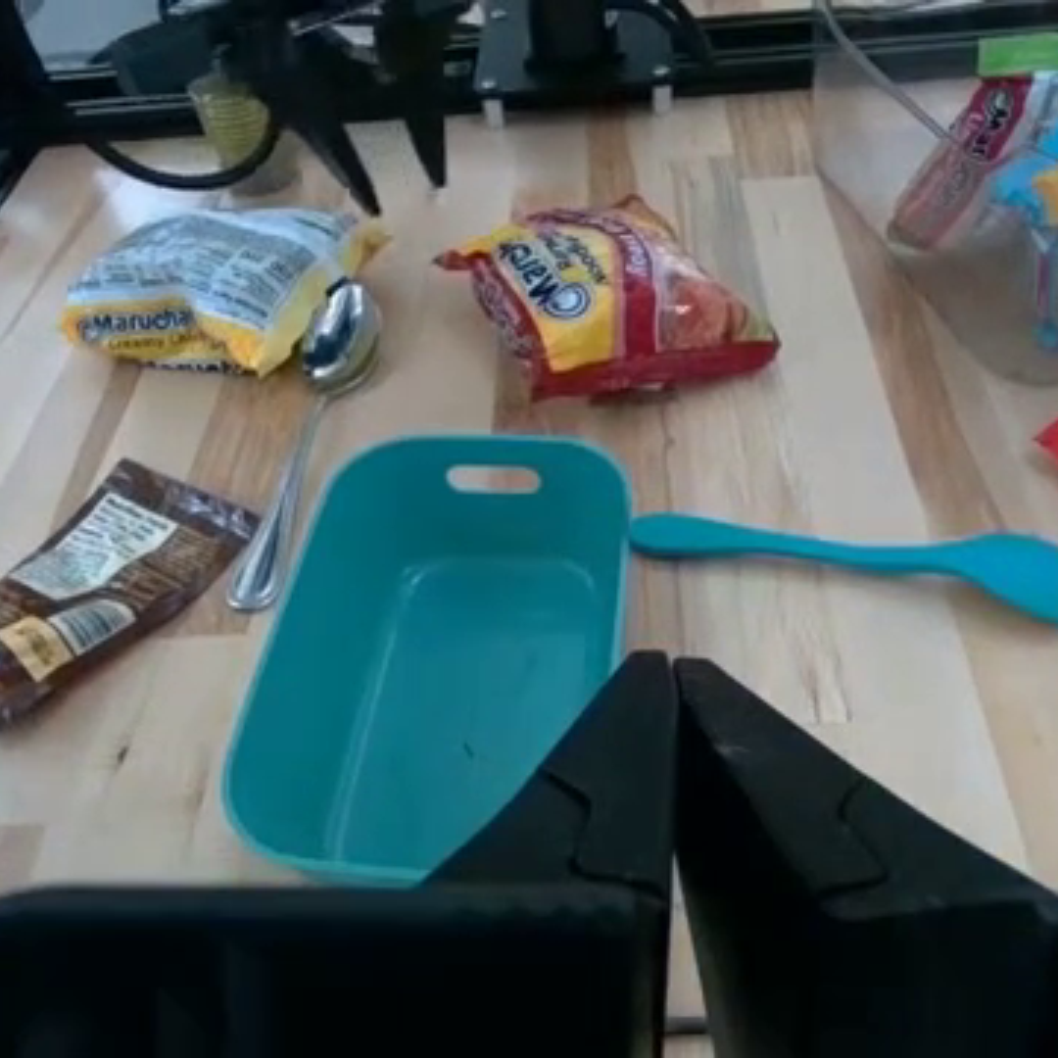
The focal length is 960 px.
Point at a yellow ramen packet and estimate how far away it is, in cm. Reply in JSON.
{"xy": [195, 298], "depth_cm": 43.7}
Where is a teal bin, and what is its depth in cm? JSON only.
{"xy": [445, 650], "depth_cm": 34.6}
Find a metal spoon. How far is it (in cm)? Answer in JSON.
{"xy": [339, 339], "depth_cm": 44.6}
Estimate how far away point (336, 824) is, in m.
0.304
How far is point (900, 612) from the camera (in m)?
0.347
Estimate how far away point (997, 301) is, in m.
0.413
